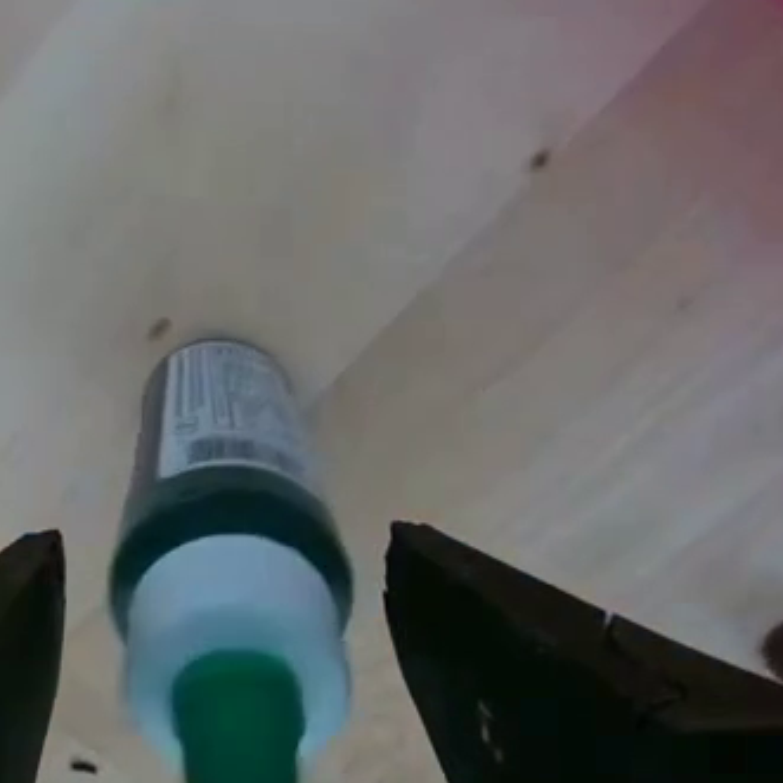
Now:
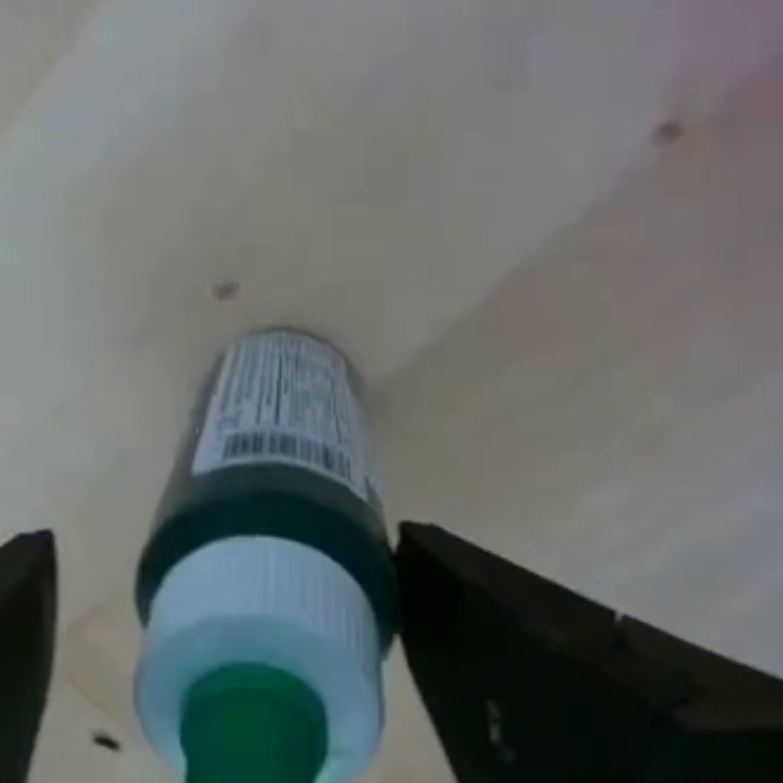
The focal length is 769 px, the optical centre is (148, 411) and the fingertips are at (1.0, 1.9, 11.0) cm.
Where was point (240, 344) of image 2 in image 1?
[182, 354]
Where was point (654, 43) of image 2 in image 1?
[519, 84]
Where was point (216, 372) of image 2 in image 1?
[162, 381]
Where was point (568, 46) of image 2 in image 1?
[447, 89]
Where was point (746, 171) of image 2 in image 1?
[607, 190]
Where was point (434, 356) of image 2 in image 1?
[360, 365]
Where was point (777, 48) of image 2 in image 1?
[624, 79]
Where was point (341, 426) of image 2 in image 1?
[289, 430]
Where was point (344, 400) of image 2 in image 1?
[287, 407]
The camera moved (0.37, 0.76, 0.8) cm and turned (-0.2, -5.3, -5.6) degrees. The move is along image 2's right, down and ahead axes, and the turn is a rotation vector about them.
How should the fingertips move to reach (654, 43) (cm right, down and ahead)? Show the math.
In image 1: (519, 84)
Lens distortion: small
Without the rotation = (519, 84) rotated by (0.2, 5.3, 5.6) degrees = (644, 107)
Parallax in y = 107 - 43 = 64 px
Pixels from centre = 107 - 411 = -304 px
Depth = (focal length * move down - pixels from centre * move ahead) / parallax = (769 * 0.76 - (-304) * 0.8) / 64 = (584.44 - (-243.2)) / 64 = 827.64 / 64 = 12.9 cm
Right of the camera ~ 8.6 cm
Down from the camera ~ -6.3 cm
From the fingertips = (right, down, depth) - fingertips = (8.6, -6.3, 12.9) - (1.0, 1.9, 11.0) = (7.6, -8.2, 1.9) cm
If I closed now, would that point be between the fingertips? no
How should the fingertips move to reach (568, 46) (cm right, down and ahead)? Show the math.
In image 1: (447, 89)
Lens distortion: small
Without the rotation = (447, 89) rotated by (0.2, 5.3, 5.6) degrees = (565, 107)
Parallax in y = 107 - 46 = 61 px
Pixels from centre = 107 - 411 = -304 px
Depth = (focal length * move down - pixels from centre * move ahead) / parallax = (769 * 0.76 - (-304) * 0.8) / 61 = (584.44 - (-243.2)) / 61 = 827.64 / 61 = 13.6 cm
Right of the camera ~ 7.5 cm
Down from the camera ~ -6.6 cm
From the fingertips = (right, down, depth) - fingertips = (7.5, -6.6, 13.6) - (1.0, 1.9, 11.0) = (6.5, -8.5, 2.6) cm
If I closed now, would that point be between the fingertips? no
